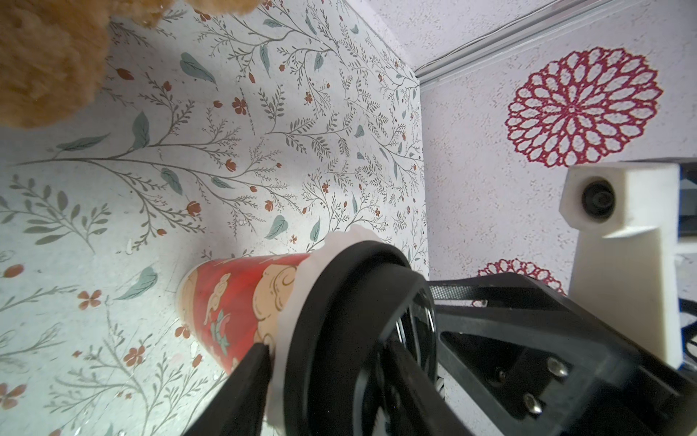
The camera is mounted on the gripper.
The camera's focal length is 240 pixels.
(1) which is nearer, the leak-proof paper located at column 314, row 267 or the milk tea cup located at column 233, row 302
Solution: The leak-proof paper
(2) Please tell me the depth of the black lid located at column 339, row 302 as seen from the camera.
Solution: 8.8 centimeters
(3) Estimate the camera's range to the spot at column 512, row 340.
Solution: 12.1 centimeters
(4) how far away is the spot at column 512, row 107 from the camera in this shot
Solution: 54.1 centimeters
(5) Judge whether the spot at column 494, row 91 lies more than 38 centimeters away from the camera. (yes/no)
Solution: Yes
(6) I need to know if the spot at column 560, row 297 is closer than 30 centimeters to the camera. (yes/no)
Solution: Yes
